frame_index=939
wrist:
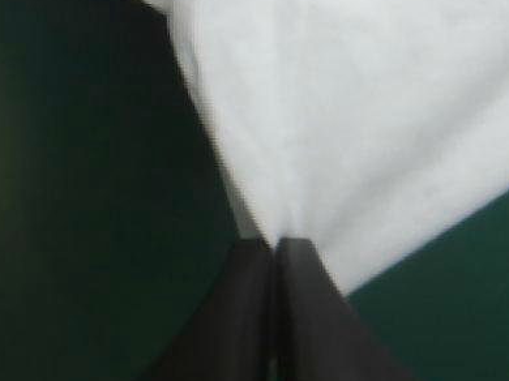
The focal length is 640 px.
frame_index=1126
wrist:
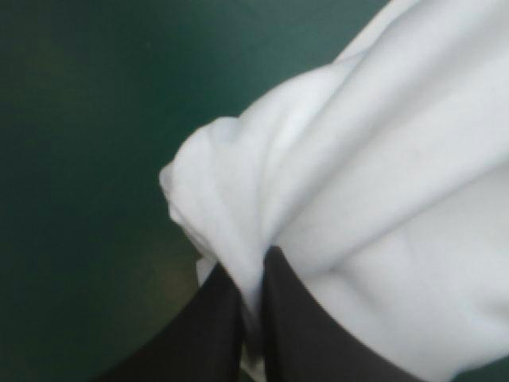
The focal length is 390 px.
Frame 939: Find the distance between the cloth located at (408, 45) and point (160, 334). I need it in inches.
4.2

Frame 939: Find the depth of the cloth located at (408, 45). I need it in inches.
6.6

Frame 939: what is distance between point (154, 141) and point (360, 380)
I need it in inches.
4.2

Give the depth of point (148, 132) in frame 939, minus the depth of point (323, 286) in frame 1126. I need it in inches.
1.0

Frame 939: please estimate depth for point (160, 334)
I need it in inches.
7.6

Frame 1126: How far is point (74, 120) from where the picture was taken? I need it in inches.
6.9

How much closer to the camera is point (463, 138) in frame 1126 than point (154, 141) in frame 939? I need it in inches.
1.5

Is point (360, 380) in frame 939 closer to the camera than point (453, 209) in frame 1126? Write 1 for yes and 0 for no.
1

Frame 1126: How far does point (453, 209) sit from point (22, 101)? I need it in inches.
7.2

